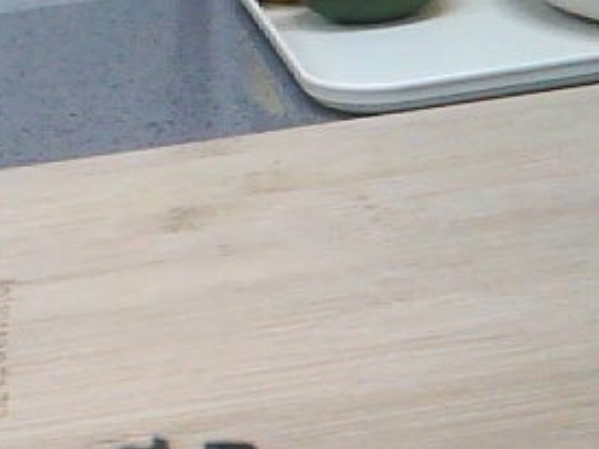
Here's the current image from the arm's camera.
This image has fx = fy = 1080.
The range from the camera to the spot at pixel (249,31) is 55.6 centimeters.
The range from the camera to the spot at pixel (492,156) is 34.5 centimeters.
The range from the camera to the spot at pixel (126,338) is 25.4 centimeters.
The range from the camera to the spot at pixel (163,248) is 29.9 centimeters.
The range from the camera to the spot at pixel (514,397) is 22.6 centimeters.
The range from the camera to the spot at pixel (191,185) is 33.8 centimeters.
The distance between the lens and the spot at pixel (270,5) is 58.8 centimeters.
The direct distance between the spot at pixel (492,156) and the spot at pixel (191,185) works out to 9.3 centimeters.
